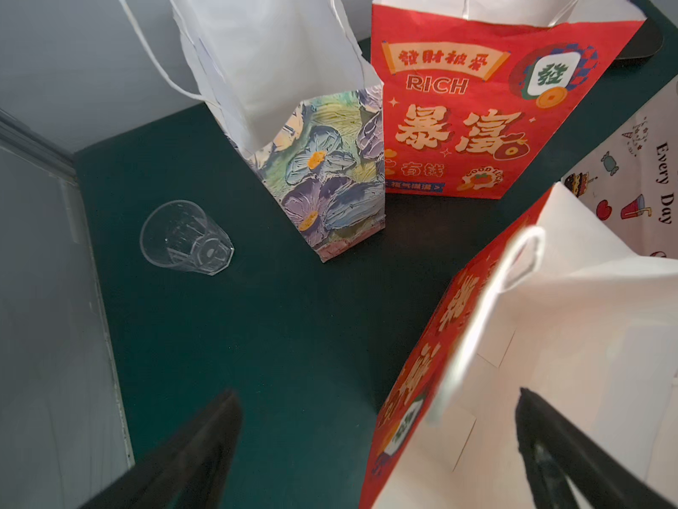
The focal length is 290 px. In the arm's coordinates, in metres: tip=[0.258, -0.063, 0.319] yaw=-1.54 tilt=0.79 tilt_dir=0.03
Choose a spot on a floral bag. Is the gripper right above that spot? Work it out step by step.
Floral bag: at (327, 176)
Where the gripper would land: (379, 361)
Gap right in the picture ≈ -0.046 m
Gap up in the picture ≈ 0.160 m
Picture right, in the arm's axes = (cos(yaw), sin(yaw)) = (cos(-1.54), sin(-1.54)) = (0.031, -1.000)
Picture up, in the arm's axes = (-sin(yaw), cos(yaw)) = (1.000, 0.031)
Move = gap right * picture right + gap up * picture up = -0.046 * (0.031, -1.000) + 0.160 * (1.000, 0.031) = (0.159, 0.051) m
New position = tip + move = (0.258, -0.063) + (0.159, 0.051) = (0.417, -0.012) m
Distance to move = sqrt(0.159^2 + 0.051^2) = 0.167 m
Lined up (within 0.02 m)? 0.167 >= 0.02, so no
